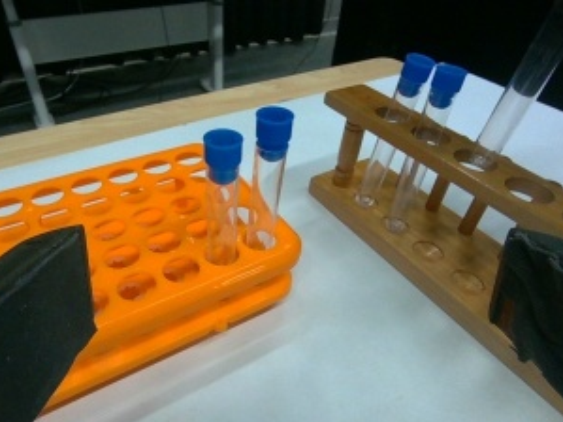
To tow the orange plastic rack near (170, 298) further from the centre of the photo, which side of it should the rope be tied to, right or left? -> Left.
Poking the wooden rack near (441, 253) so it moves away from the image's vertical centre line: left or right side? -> Left.
